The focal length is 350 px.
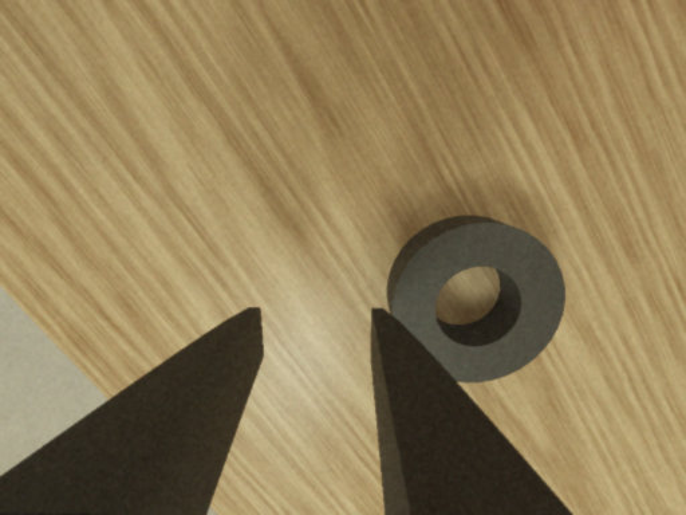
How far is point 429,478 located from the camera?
4.6 cm

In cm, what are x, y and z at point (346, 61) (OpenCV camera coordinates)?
(0.1, -7.1, 12.7)

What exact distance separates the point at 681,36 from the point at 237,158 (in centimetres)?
16.6

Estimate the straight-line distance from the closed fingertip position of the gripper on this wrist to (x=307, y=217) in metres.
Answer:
0.049

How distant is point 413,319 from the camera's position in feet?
0.435

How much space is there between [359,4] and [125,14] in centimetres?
8.3

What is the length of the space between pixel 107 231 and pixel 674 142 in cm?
22.5

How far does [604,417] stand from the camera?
0.542 feet

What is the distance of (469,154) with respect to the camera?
135 mm

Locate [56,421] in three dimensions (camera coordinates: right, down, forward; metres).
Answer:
(-0.939, 0.539, 1.154)

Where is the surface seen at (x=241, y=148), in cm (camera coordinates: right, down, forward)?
(-3.9, -4.2, 13.5)

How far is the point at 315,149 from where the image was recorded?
0.135 m

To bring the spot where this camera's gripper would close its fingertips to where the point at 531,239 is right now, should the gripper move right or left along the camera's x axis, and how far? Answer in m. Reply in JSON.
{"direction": "right", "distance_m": 0.075}

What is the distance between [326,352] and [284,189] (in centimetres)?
7.3

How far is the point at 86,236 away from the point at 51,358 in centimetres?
128.4

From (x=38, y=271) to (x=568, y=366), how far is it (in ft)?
0.771

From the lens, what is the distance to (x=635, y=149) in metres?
0.134

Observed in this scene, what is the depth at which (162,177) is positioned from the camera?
0.138 meters

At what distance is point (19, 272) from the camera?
149 millimetres

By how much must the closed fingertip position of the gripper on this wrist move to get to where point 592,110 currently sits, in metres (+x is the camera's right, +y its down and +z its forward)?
(0.102, -0.078, 0.018)

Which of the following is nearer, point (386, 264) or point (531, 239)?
point (531, 239)

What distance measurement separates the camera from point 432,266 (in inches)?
5.00
